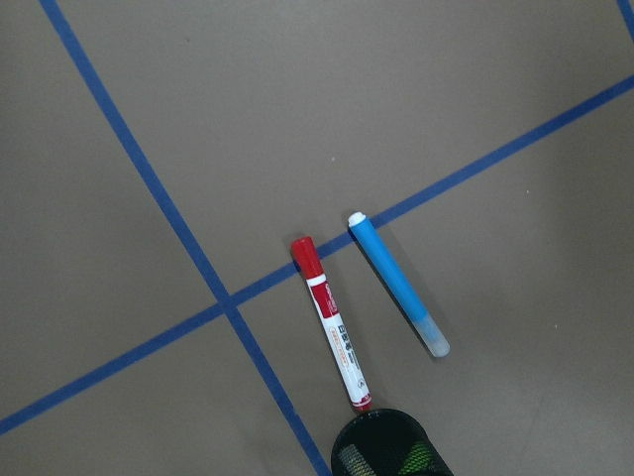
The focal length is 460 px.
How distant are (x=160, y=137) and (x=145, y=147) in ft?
0.044

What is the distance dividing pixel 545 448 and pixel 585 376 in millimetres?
71

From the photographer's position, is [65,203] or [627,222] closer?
[65,203]

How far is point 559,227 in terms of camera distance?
1.237 feet

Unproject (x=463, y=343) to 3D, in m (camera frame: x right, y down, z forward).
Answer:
(0.120, 0.088, 0.375)

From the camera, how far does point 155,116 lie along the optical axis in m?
0.333

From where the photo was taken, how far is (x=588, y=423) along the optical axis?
0.394 m

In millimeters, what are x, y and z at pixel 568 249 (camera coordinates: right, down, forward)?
(208, 11, 379)

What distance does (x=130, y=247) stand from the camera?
0.338 meters

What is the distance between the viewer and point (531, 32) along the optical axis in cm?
36.1

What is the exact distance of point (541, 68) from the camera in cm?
36.5

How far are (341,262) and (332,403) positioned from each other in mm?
113

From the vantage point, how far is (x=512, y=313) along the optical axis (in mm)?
378

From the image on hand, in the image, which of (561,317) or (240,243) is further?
(561,317)

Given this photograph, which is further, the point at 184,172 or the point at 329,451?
the point at 329,451

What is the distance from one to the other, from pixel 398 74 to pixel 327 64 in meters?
0.056

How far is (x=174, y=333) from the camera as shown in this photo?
1.136 ft

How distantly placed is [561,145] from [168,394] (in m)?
0.368

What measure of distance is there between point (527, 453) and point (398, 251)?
210 mm

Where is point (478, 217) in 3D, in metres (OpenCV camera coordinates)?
(0.130, -0.015, 0.368)

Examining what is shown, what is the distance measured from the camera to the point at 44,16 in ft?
1.047
